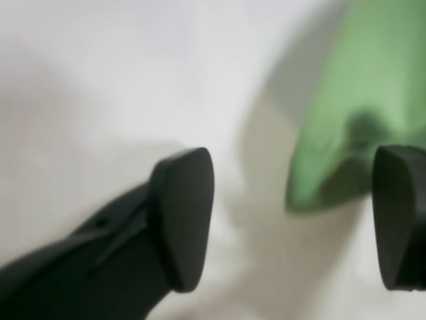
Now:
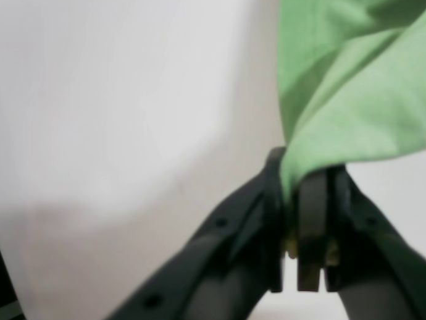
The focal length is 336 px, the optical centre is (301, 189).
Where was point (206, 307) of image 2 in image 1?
on the gripper
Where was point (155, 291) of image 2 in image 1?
on the gripper
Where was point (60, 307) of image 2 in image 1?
out of view
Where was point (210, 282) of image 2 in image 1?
on the gripper
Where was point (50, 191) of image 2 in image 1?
out of view
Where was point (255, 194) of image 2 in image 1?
on the gripper
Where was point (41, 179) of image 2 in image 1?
out of view
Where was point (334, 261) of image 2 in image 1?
on the gripper
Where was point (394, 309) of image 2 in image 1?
on the gripper
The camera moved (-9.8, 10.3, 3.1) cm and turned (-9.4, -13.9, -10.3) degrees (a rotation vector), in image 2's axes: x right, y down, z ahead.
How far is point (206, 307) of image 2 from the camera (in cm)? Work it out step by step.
Match in image 1: it moves with the camera, so can't triangulate
Depth ≈ 6.9 cm
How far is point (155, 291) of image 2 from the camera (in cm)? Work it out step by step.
Match in image 1: it moves with the camera, so can't triangulate
Depth ≈ 6.4 cm
